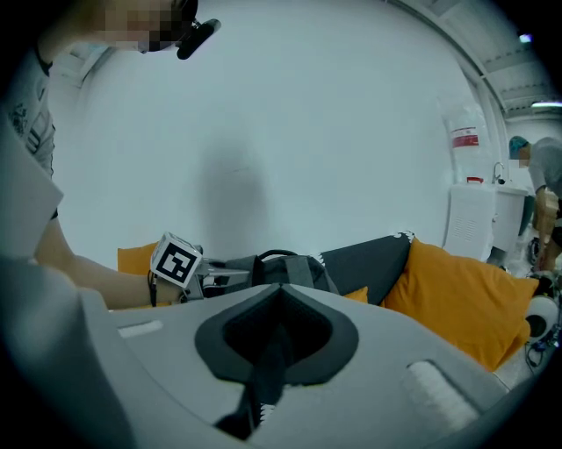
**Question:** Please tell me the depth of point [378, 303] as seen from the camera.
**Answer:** 0.427 m

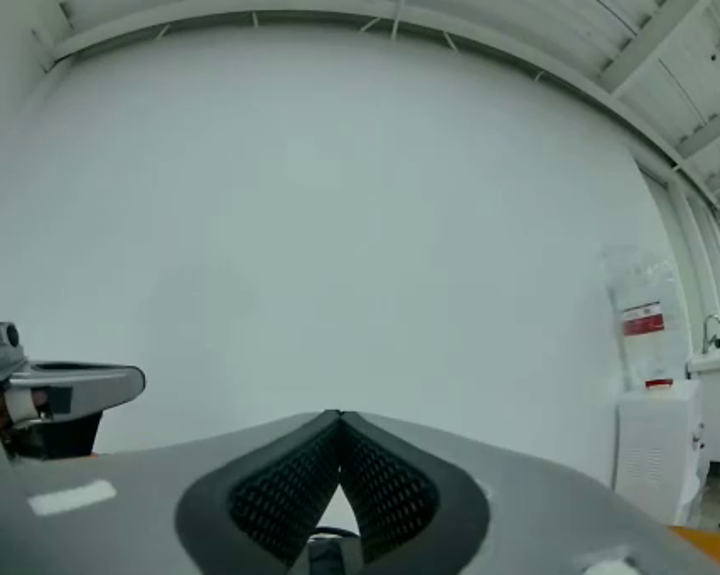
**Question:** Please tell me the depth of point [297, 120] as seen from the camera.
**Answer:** 0.763 m

